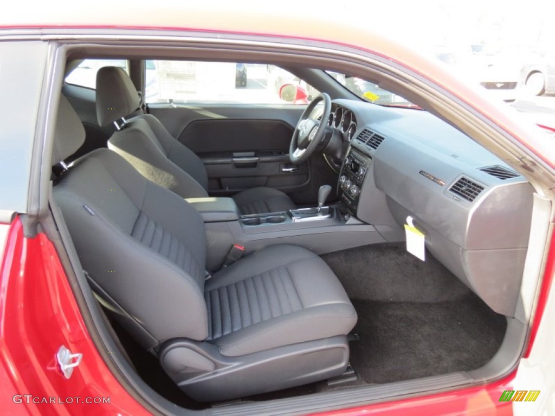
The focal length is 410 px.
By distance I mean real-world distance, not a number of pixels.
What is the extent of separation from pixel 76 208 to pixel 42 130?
11.8 inches

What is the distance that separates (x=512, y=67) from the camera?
8.27 metres

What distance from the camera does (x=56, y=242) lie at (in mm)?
893

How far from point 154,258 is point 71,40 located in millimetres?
609

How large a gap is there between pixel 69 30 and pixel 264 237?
133 centimetres

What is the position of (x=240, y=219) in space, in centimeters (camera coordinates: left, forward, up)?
(19, 210, -6)

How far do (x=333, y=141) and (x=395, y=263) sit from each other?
31.5 inches

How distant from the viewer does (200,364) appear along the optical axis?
1292mm

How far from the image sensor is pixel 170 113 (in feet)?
10.6

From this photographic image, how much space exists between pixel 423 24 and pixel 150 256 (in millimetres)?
5514

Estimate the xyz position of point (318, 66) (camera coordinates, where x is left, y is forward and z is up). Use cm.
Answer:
(-10, 102, 35)

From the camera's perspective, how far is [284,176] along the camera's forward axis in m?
3.31

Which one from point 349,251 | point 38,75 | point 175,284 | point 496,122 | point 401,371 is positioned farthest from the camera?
point 349,251

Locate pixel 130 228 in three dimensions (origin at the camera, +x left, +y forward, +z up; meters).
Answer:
(0.48, 1.36, -0.07)

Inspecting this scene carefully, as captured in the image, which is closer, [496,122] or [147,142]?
[496,122]

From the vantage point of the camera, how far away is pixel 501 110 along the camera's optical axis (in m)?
1.05

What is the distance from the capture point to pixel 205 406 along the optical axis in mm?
1485

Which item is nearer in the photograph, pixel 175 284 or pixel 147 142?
pixel 175 284

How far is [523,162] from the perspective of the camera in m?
1.06

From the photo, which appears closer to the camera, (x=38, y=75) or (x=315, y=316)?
(x=38, y=75)

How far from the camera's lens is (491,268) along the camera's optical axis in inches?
53.5

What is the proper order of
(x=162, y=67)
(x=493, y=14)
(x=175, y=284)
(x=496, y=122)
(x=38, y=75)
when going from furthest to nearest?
(x=493, y=14) > (x=162, y=67) > (x=175, y=284) > (x=496, y=122) > (x=38, y=75)

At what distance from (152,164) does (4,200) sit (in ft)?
4.49
